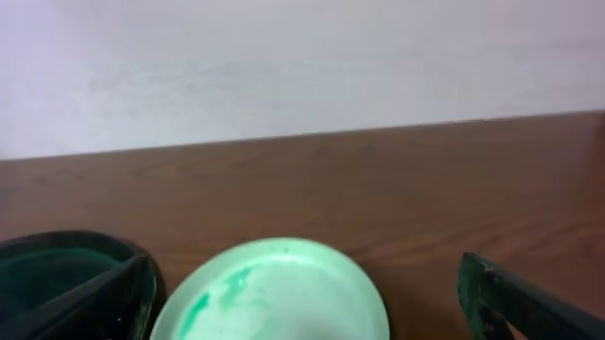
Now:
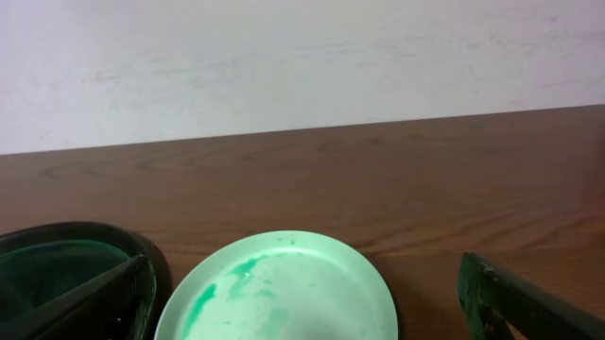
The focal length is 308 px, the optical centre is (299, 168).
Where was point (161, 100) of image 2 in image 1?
[157, 107]
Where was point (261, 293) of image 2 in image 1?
[254, 302]
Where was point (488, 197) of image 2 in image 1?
[481, 204]
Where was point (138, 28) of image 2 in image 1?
[134, 36]
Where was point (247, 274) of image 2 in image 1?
[240, 283]
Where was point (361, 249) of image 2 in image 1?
[355, 257]
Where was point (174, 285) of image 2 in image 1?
[167, 294]
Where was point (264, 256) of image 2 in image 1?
[258, 264]
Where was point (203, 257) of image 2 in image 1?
[197, 265]
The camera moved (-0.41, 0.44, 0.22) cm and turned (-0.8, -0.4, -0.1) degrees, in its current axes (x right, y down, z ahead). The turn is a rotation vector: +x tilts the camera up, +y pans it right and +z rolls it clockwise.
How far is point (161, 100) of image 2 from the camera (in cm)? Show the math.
In image 1: (157, 107)
Lens distortion: small
With the camera's turn undone = (157, 107) rotated by (0.8, 0.4, 0.1) degrees = (159, 102)
Shift in x = 159 - 161 = -2 px, too small to triangulate
Depth ≈ 59.9 cm
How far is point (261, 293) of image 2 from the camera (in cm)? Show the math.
In image 1: (254, 302)
Lens distortion: small
With the camera's turn undone = (254, 302) rotated by (0.8, 0.4, 0.1) degrees = (256, 297)
Shift in x = 256 - 261 = -5 px, too small to triangulate
Depth ≈ 28.4 cm
